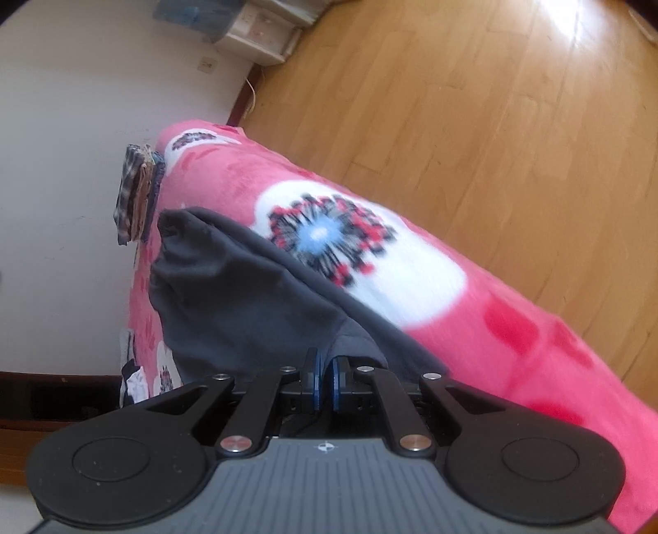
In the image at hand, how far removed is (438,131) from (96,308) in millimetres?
2004

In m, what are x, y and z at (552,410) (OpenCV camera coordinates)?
(0.134, 0.076, 0.134)

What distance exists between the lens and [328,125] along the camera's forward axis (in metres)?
0.96

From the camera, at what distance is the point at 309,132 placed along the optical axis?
3.394 feet

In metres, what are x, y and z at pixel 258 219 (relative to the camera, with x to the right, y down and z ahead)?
(-0.072, -0.066, 0.314)

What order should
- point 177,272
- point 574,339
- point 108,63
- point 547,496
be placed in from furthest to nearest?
point 108,63 → point 177,272 → point 574,339 → point 547,496

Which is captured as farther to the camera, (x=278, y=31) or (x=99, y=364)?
(x=99, y=364)

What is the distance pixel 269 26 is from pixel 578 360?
5.324 feet

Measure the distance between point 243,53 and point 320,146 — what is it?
2.700 feet

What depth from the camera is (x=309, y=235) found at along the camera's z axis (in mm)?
267

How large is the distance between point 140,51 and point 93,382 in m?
2.22

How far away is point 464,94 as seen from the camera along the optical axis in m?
0.61

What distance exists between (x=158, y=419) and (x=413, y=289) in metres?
0.18

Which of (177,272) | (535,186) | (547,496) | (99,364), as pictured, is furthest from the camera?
(99,364)

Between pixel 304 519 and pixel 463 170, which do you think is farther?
pixel 463 170

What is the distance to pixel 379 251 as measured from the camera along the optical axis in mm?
230

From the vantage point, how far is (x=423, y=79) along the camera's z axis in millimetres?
693

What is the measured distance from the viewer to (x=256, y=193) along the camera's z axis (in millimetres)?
340

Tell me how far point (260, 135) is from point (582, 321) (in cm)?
138.6

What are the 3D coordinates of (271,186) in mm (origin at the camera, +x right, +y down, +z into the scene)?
(-63, -109, 338)

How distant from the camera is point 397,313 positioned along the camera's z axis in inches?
7.77

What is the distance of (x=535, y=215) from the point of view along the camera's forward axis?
0.50m

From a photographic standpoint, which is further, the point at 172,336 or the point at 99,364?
the point at 99,364
